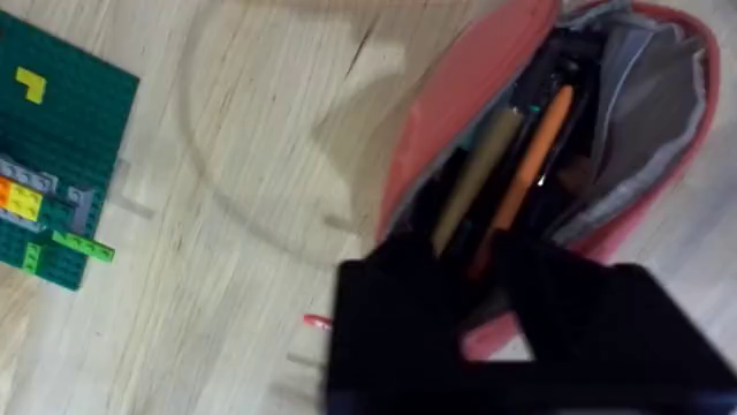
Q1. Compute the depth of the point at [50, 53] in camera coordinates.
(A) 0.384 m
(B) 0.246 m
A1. B

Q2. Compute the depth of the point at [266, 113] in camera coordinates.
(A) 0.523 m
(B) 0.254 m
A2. B

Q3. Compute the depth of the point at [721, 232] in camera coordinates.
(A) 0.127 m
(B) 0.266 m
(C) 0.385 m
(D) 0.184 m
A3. B

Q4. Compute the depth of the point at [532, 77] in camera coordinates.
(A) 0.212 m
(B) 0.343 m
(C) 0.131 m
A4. A

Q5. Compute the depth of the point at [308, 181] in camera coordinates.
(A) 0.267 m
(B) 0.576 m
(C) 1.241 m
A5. A

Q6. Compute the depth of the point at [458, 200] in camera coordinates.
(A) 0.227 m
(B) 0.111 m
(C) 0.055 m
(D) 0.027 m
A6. A

